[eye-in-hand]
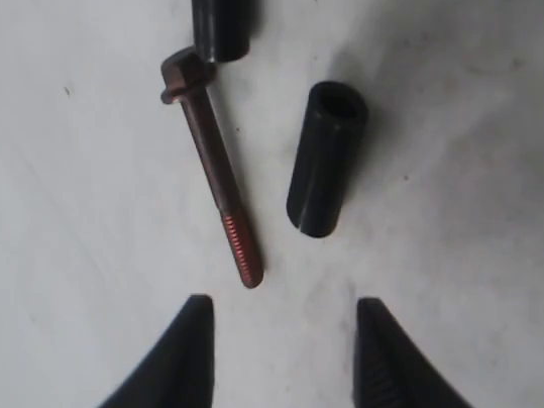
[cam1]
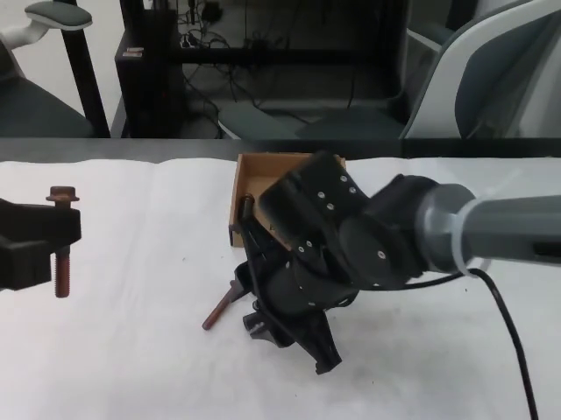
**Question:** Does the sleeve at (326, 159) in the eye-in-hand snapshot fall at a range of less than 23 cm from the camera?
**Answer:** Yep

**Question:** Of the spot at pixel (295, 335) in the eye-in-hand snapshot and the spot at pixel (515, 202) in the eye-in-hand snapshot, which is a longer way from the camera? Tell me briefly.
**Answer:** the spot at pixel (295, 335) in the eye-in-hand snapshot

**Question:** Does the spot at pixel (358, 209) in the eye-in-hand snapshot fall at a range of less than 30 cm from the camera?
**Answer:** Yep

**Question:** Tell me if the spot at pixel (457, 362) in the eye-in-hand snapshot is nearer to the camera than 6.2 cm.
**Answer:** Nope

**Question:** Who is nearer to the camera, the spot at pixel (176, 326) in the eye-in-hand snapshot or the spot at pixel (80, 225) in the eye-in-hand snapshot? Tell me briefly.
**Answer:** The nearer one is the spot at pixel (176, 326) in the eye-in-hand snapshot.

